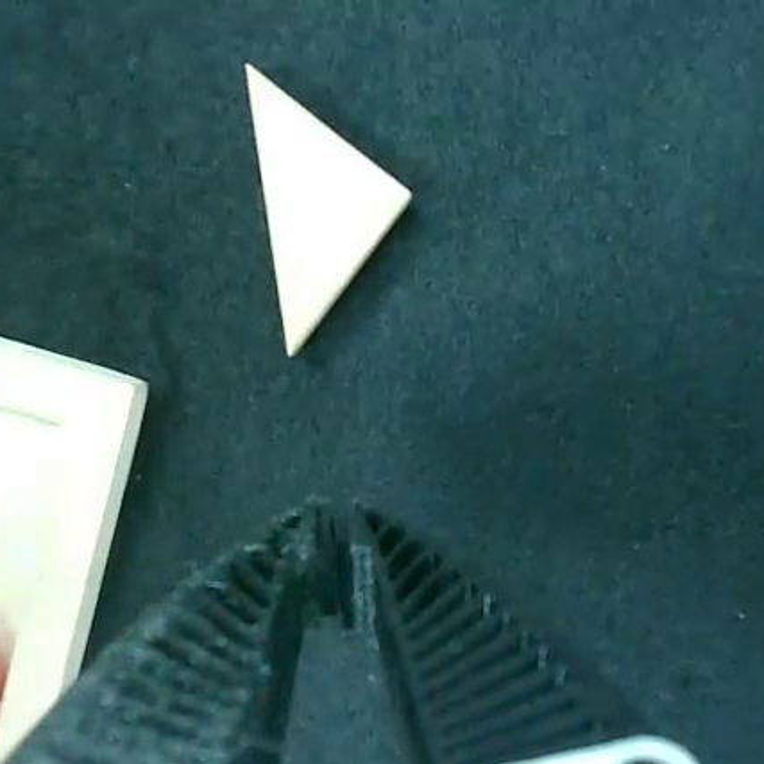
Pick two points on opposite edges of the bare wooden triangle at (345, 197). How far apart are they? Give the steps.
Real size ~ 2.4 cm
Opposite edges: (263, 210), (407, 188)
Size in pixels = sqrt((407 - 263)**2 + (210 - 188)**2) = 146 px
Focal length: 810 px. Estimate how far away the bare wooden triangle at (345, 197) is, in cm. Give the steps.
Depth = focal length * real size / size in pixels = 810 * 2.4 / 146 = 13.3 cm
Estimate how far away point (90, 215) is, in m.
0.144
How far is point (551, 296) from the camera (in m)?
0.145
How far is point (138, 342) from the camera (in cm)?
14.7
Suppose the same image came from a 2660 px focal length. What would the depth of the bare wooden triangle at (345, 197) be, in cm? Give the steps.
Depth = focal length * real size / size in pixels = 2660 * 2.4 / 146 = 43.7 cm
